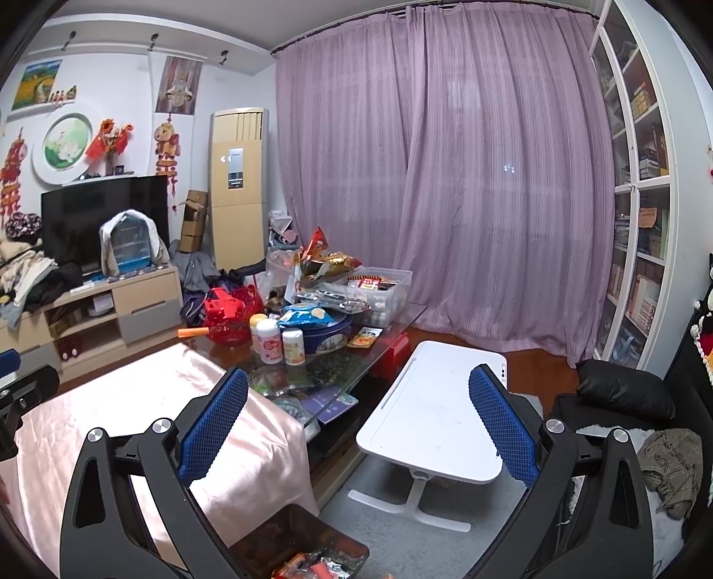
[request] Depth estimate for the surface at (435, 260), please. [m]
[reply] 1.69 metres
[request] distance from camera to the surface at (184, 86) (m)?
[reply] 1.55 metres
[request] From the camera's point of view, is the surface at (392, 211) more than 2.7 metres away?
[reply] no
